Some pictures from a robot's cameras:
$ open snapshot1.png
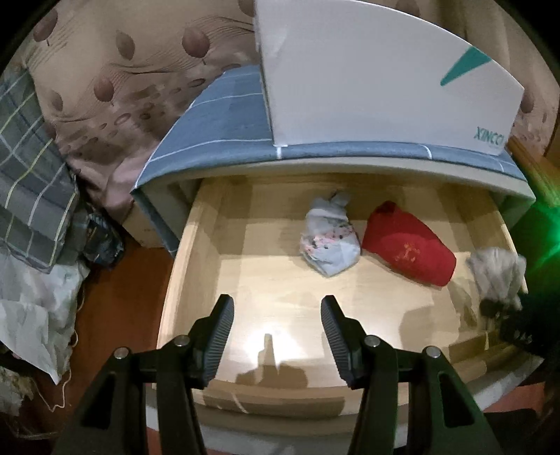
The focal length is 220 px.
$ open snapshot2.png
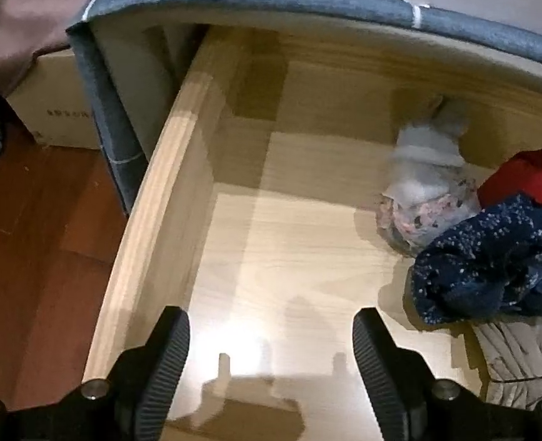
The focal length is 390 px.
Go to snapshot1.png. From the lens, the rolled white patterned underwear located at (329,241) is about nine inches away.
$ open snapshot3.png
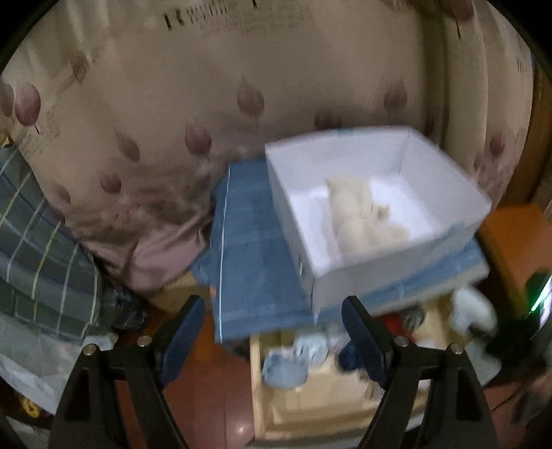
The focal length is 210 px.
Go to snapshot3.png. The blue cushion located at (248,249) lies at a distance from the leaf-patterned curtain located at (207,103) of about twelve inches.
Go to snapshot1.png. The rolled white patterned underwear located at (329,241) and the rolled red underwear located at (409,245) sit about four inches from each other.
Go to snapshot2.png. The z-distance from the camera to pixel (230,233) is ten inches.
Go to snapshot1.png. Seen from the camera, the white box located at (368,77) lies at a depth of four inches.
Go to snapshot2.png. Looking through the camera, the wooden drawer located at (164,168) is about seven inches away.
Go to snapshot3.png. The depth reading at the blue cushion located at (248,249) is fourteen inches.
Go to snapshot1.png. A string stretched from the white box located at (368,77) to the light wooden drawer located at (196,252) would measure nine inches.
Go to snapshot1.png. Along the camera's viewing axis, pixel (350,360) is three inches out.
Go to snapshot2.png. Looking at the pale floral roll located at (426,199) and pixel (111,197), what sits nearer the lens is the pale floral roll located at (426,199).
